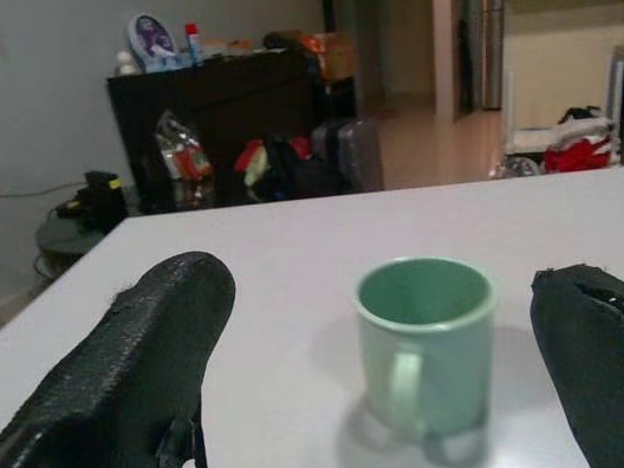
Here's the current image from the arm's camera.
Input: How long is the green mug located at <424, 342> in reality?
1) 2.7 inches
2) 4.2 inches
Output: 2) 4.2 inches
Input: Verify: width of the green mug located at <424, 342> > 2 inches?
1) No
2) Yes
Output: 2) Yes
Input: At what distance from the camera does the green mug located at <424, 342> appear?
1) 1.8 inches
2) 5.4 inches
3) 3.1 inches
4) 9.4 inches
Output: 4) 9.4 inches
